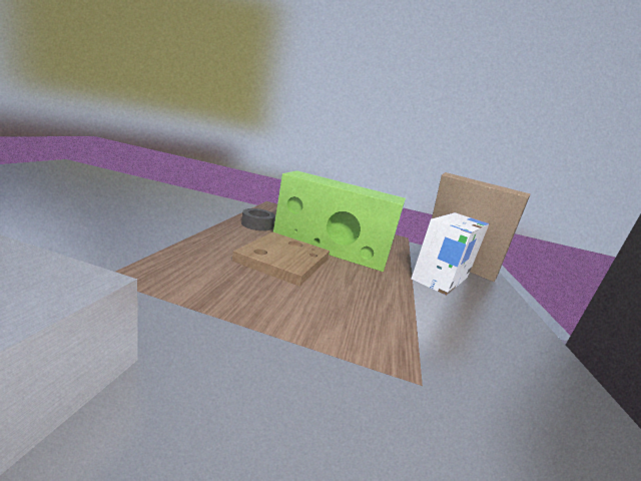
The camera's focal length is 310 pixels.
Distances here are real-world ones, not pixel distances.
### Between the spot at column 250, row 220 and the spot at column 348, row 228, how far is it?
0.14 m

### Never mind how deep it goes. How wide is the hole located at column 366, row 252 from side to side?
0.02 m

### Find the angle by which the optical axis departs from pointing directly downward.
70 degrees

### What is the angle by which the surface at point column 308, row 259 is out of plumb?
87 degrees

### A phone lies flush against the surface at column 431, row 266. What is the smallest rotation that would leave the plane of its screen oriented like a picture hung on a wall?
0 degrees

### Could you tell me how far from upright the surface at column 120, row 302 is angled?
0 degrees

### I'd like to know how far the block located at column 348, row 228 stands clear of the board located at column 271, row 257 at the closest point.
0.01 m

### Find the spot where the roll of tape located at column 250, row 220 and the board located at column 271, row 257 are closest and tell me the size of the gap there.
0.04 m

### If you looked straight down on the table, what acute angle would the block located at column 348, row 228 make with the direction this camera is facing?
76 degrees

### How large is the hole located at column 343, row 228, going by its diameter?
0.05 m

